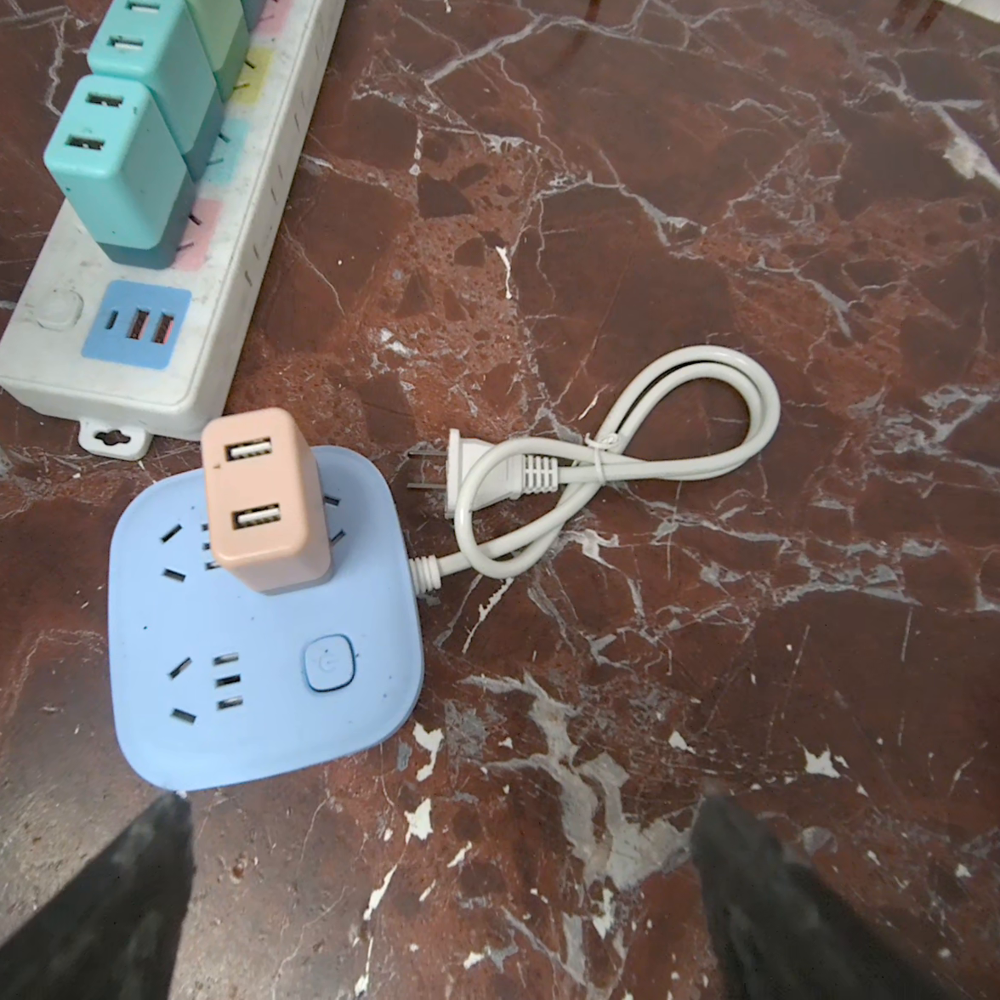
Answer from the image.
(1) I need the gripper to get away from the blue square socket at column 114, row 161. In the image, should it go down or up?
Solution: down
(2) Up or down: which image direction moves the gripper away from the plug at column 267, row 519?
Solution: down
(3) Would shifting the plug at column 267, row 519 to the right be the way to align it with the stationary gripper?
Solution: yes
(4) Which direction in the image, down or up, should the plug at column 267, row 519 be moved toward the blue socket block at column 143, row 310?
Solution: up
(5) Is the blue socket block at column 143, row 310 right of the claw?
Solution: no
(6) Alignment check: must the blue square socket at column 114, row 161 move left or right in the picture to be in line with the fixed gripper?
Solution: right
